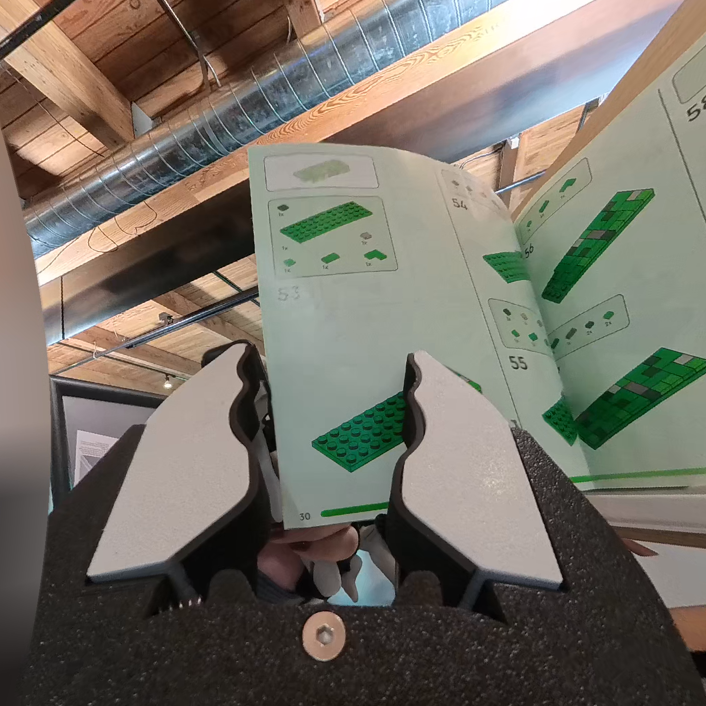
<question>Report the depth value at the single raised page near (x=365, y=319).
[A] 0.164 m
[B] 0.330 m</question>
<answer>[A] 0.164 m</answer>
<question>Any idea how far the point at (x=465, y=532) is from the point at (x=426, y=387)?
[A] 0.026 m
[B] 0.045 m</question>
<answer>[B] 0.045 m</answer>
<question>Tell me how far into the scene the open booklet near (x=652, y=319) sits, measured from the camera.
[A] 0.110 m
[B] 0.070 m
[C] 0.174 m
[D] 0.274 m</question>
<answer>[C] 0.174 m</answer>
<question>The point at (x=426, y=387) vs the point at (x=436, y=69): is the first one nearer the camera?
[A] Yes
[B] No</question>
<answer>[A] Yes</answer>
